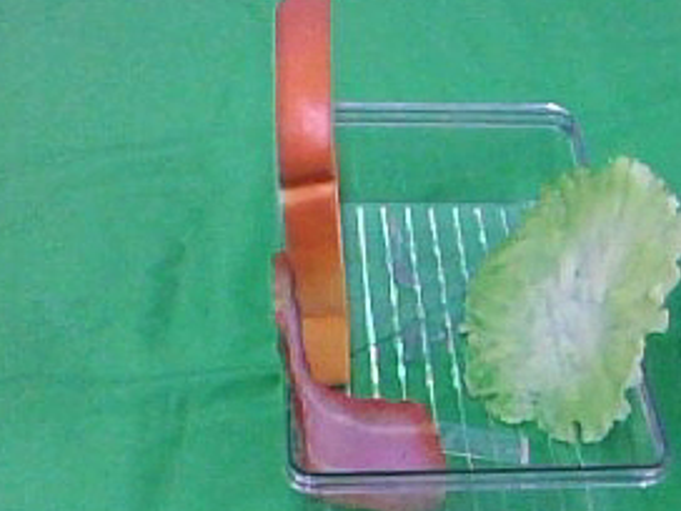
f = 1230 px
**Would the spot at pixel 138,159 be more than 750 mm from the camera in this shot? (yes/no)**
no

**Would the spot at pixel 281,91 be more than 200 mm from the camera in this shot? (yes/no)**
yes

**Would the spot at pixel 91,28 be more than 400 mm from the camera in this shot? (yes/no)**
yes

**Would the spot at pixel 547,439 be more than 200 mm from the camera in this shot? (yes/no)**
yes

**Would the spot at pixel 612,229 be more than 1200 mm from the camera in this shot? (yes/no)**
no

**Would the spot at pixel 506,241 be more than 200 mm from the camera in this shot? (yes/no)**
yes

